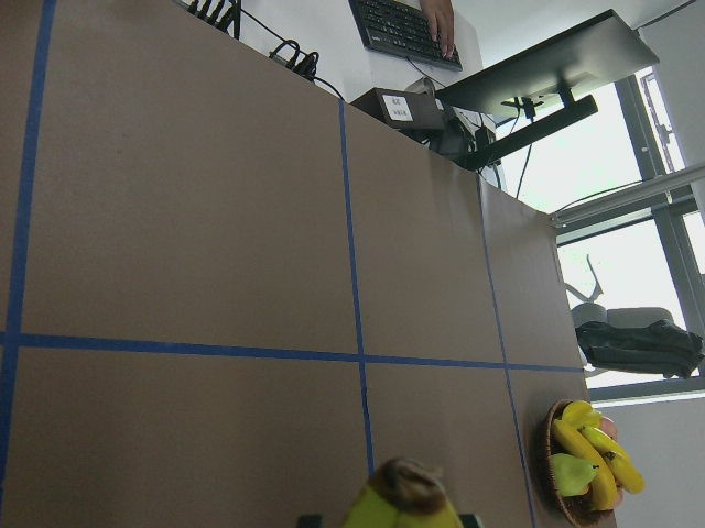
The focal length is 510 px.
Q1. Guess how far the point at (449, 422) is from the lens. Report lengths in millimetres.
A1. 766 millimetres

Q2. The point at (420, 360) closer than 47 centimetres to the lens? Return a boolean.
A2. false

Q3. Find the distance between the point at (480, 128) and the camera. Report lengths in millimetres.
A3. 1312 millimetres

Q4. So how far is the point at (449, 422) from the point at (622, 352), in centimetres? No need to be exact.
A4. 147 centimetres

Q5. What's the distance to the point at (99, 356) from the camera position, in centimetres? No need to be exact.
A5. 42 centimetres

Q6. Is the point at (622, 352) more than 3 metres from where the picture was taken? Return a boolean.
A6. false

